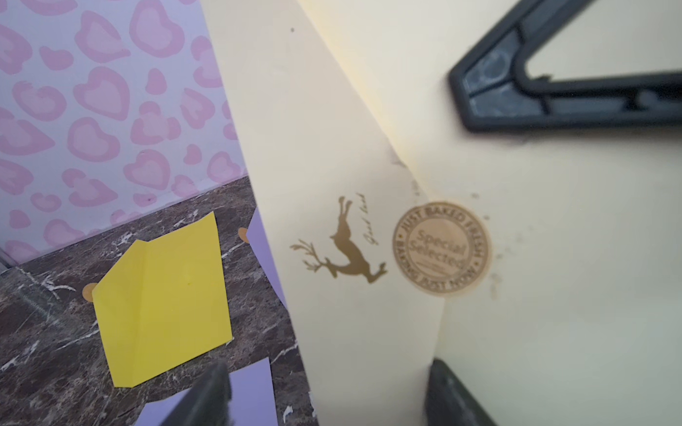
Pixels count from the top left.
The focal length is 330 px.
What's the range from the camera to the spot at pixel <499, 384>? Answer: around 3.3 inches
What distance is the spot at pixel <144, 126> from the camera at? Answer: around 19.5 inches
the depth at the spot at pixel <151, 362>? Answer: around 14.1 inches
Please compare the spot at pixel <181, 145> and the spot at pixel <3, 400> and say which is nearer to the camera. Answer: the spot at pixel <3, 400>
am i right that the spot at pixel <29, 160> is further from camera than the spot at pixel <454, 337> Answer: yes
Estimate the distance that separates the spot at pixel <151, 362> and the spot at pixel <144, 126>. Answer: around 13.0 inches
